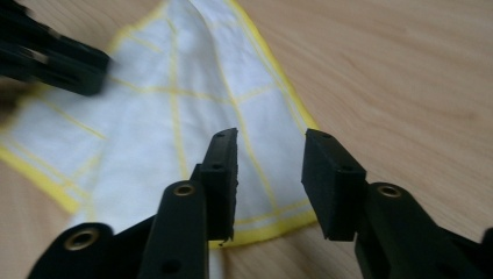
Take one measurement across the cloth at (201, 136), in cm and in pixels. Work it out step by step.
True size ≈ 16.8 cm
Opposite edges: (71, 223), (286, 80)
Size in the image = sqrt((286 - 71)^2 + (223 - 80)^2) = 258 px
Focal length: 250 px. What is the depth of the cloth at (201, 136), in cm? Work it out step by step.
Depth = focal length * true size / size in the image = 250 * 16.8 / 258 = 16.3 cm
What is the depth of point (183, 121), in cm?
17.1
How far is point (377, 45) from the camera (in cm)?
20.5
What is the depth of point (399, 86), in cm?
17.8
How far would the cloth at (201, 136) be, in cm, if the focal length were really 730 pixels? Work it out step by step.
Depth = focal length * true size / size in the image = 730 * 16.8 / 258 = 47.5 cm
